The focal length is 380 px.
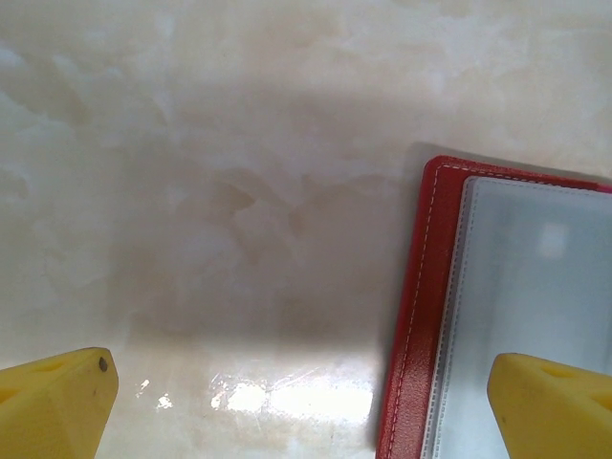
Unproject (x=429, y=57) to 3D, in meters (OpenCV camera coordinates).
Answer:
(0.042, -0.056, 0.119)

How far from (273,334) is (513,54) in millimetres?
120

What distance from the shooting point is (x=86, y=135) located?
0.375ft

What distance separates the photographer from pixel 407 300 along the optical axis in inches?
4.84

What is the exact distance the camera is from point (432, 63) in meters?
0.119

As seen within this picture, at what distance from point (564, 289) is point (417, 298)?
0.050 m

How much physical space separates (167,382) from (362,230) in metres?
0.080

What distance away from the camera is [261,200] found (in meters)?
0.119

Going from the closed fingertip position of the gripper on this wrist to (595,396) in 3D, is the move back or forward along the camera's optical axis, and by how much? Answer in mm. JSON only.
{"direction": "back", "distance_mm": 23}

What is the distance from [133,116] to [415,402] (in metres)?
0.129

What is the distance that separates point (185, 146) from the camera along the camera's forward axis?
11.6 centimetres

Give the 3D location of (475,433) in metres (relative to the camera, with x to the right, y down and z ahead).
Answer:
(0.059, 0.067, 0.124)

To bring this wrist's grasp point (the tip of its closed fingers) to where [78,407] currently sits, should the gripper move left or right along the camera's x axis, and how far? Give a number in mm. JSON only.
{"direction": "left", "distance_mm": 47}

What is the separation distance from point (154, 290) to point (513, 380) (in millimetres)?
102

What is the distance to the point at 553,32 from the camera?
121 millimetres

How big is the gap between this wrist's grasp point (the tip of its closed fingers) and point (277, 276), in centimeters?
3.5

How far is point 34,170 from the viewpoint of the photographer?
0.114 meters

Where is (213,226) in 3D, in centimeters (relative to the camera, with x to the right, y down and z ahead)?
(-2.7, -0.2, 11.9)

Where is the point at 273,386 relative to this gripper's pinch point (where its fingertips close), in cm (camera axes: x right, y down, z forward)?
(-0.9, 1.7, 3.0)

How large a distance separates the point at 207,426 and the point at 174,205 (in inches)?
2.88

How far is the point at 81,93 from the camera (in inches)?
4.46

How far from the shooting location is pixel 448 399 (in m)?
0.123
